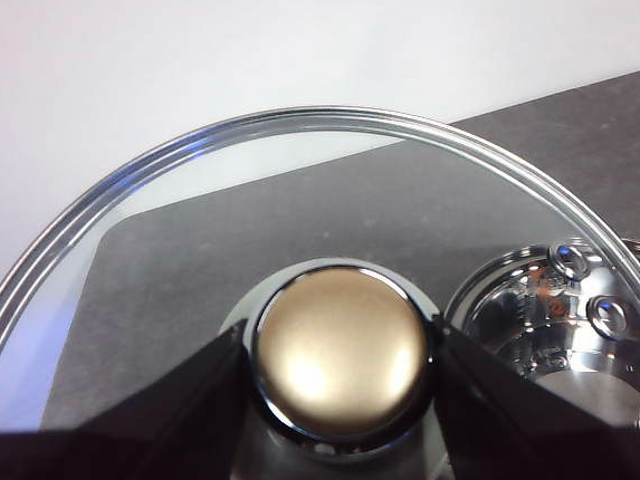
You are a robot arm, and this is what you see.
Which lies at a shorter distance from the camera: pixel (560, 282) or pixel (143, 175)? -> Pixel (143, 175).
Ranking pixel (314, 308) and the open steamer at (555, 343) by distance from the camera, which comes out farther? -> The open steamer at (555, 343).
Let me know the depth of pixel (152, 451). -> 3 inches.
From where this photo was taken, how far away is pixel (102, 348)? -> 26 inches.
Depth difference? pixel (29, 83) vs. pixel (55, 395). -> 4 inches.
